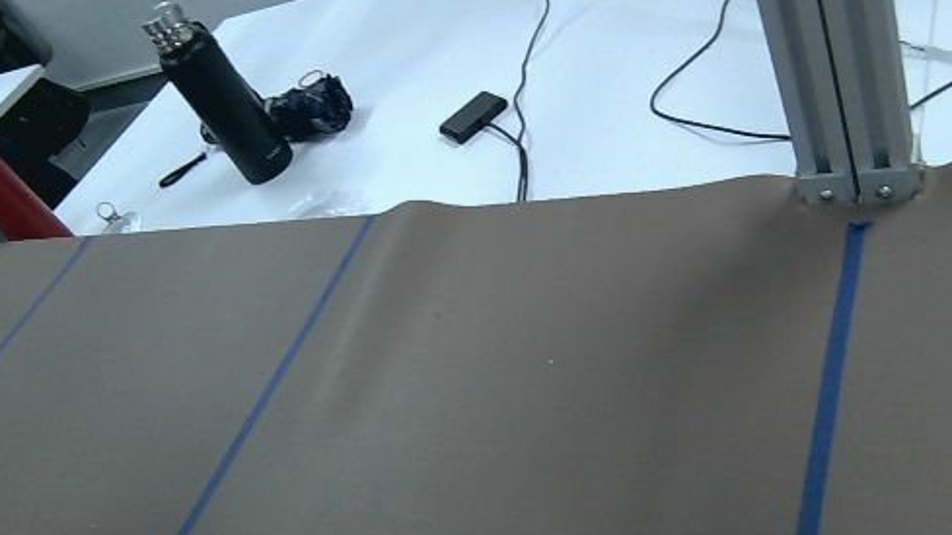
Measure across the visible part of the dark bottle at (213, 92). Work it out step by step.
True span ~ 6.4 cm
Endpoints: (194, 108), (237, 75)
Span in pixels = sqrt((237 - 194)**2 + (108 - 75)**2) = 54 px
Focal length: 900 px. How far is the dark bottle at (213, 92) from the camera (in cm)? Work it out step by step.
Depth = focal length * true span / span in pixels = 900 * 6.4 / 54 = 106.7 cm
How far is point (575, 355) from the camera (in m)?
0.562
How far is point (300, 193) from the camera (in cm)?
107.9
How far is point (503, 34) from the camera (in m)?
1.133
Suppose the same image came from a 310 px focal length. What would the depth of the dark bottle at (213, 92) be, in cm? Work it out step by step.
Depth = focal length * true span / span in pixels = 310 * 6.4 / 54 = 36.7 cm
